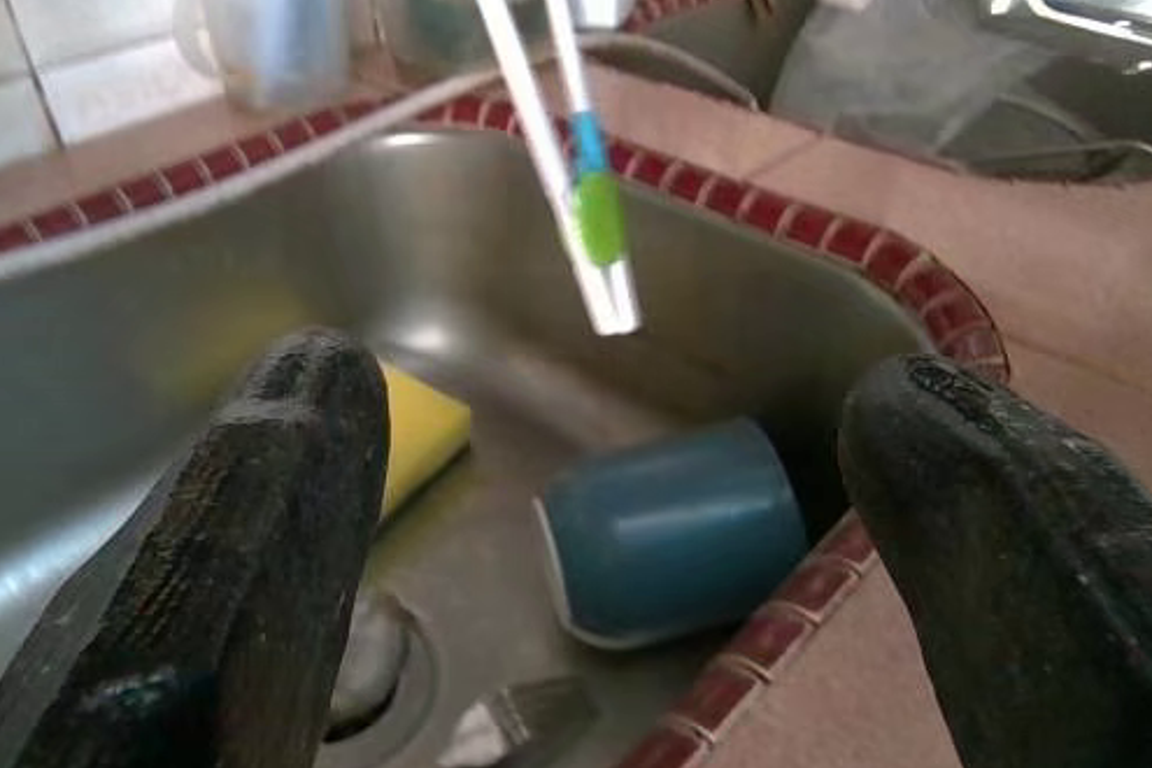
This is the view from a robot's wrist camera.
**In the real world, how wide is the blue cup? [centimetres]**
About 10.0 centimeters across.

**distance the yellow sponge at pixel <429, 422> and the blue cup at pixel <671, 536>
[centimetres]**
Just about 16.1 centimeters.

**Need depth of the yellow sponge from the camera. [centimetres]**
Close to 47.3 centimeters.

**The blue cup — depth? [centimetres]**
About 35.7 centimeters.

